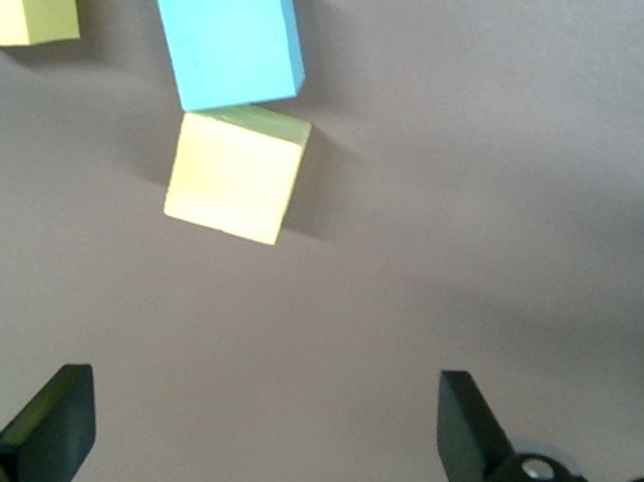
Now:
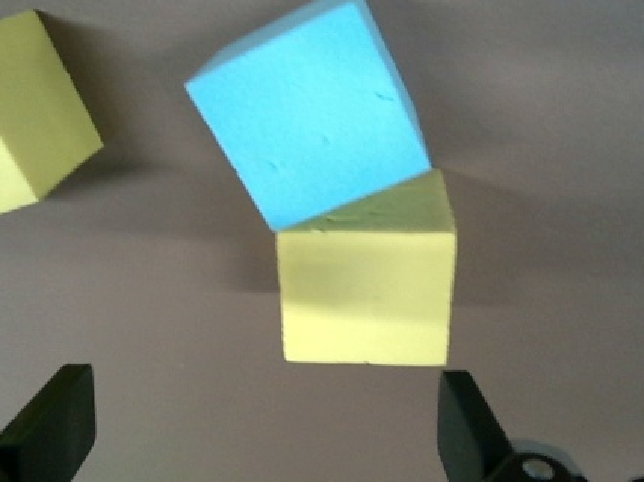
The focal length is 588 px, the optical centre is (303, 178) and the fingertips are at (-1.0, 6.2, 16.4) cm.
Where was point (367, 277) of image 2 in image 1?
[237, 165]
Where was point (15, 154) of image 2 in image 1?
[25, 8]
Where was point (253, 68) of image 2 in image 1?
out of view
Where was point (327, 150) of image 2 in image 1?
[234, 64]
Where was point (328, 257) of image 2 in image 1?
[215, 141]
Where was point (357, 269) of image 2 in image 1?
[232, 156]
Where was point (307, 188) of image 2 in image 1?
[214, 86]
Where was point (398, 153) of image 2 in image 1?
[278, 79]
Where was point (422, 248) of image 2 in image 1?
[279, 151]
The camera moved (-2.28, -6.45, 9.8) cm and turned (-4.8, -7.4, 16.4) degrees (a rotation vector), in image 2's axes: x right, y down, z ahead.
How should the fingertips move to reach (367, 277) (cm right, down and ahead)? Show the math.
In image 1: (237, 165)
Lens distortion: small
Corrected for the turn = (237, 165) rotated by (4.8, 7.4, -16.4) degrees = (304, 125)
Parallax in y = 125 - 277 = -152 px
Pixels from centre = 125 - 178 = -53 px
Depth = (focal length * move down - pixels from centre * move ahead) / parallax = (588 * (-6.45) - (-53) * 9.8) / (-152) = (-3792.6 - (-519.4)) / (-152) = -3273.2 / (-152) = 21.5 cm
Right of the camera = (x - centre x) * depth / focal length = (367 - 303) * 21.5 / 588 = 2.3 cm
Down from the camera = (y - centre y) * depth / focal length = (277 - 178) * 21.5 / 588 = 3.6 cm
From the fingertips = (right, down, depth) - fingertips = (2.3, 3.6, 21.5) - (-1.0, 6.2, 16.4) = (3.3, -2.6, 5.1) cm
Would closing now pinch that exact spot? no
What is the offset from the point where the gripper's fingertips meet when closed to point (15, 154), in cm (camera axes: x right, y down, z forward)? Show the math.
In image 1: (25, 8)
Lens distortion: small
Corrected for the turn = (25, 8) rotated by (4.8, 7.4, -16.4) degrees = (66, 38)
Parallax in y = 38 - 154 = -116 px
Pixels from centre = 38 - 178 = -140 px
Depth = (focal length * move down - pixels from centre * move ahead) / parallax = (588 * (-6.45) - (-140) * 9.8) / (-116) = (-3792.6 - (-1372)) / (-116) = -2420.6 / (-116) = 20.9 cm
Right of the camera = (x - centre x) * depth / focal length = (15 - 303) * 20.9 / 588 = -10.2 cm
Down from the camera = (y - centre y) * depth / focal length = (154 - 178) * 20.9 / 588 = -0.9 cm
From the fingertips = (right, down, depth) - fingertips = (-10.2, -0.9, 20.9) - (-1.0, 6.2, 16.4) = (-9.2, -7.1, 4.5) cm
Would closing now pinch that exact spot? no
